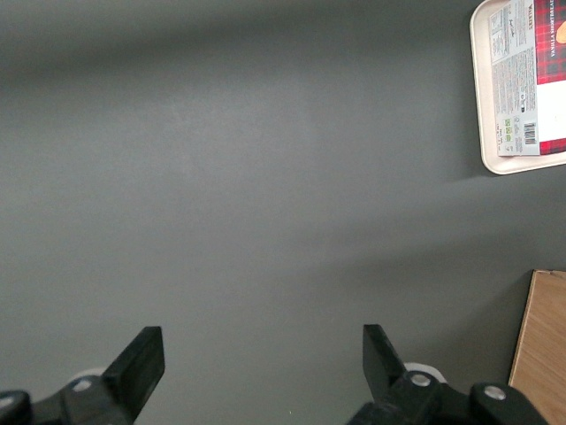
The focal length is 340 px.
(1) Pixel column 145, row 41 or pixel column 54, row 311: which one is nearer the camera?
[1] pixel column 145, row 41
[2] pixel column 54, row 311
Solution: 1
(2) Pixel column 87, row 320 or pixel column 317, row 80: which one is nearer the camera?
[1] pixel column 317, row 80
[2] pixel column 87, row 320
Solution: 1
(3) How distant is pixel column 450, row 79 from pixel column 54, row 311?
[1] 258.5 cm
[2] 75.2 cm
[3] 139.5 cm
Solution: 2
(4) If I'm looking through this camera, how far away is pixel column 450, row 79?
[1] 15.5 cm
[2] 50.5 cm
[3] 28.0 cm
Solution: 2
